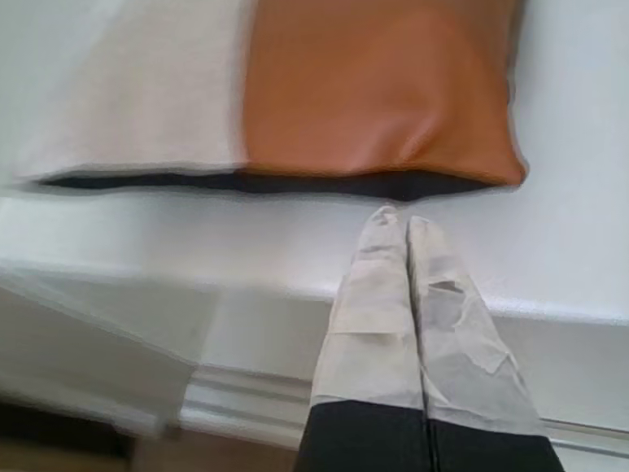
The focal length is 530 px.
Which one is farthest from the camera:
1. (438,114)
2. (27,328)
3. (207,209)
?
(27,328)

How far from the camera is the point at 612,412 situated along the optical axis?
0.603 metres

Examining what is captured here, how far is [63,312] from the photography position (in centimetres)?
66.0

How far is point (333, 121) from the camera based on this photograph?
0.320 metres

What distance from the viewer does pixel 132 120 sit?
0.377 meters

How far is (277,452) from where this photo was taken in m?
0.826

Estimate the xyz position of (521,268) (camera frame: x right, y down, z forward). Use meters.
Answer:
(0.133, 0.021, 0.329)

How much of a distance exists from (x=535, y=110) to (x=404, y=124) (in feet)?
0.440

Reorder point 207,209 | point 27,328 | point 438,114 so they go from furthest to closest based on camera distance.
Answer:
1. point 27,328
2. point 207,209
3. point 438,114

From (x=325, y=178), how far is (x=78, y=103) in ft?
0.651

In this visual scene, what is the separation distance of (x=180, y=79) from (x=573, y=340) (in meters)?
0.572

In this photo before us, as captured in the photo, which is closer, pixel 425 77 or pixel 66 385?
pixel 425 77

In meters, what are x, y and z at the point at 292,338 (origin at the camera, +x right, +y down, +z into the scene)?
(-0.034, 0.162, 0.831)

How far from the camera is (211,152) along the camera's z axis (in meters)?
0.352

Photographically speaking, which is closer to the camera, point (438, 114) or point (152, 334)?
point (438, 114)

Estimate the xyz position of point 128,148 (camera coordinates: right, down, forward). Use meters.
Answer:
(-0.129, -0.061, 0.378)

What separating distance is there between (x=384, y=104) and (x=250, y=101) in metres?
0.089

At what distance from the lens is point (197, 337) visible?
87.4 cm

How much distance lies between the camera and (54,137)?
406mm

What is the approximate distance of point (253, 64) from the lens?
344 millimetres

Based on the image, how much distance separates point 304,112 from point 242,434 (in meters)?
0.616

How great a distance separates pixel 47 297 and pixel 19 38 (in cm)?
29.2
